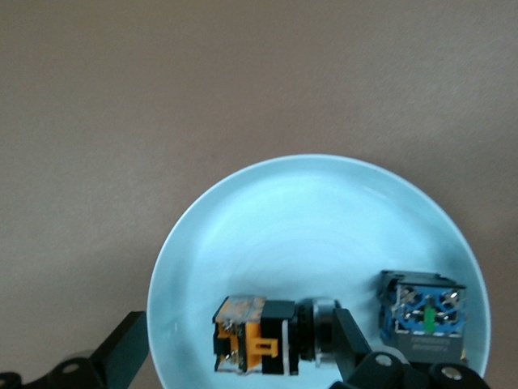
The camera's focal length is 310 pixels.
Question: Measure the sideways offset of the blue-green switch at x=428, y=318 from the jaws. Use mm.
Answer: It comes to 93 mm right.

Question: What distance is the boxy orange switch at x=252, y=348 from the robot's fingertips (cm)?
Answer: Looks like 1.6 cm.

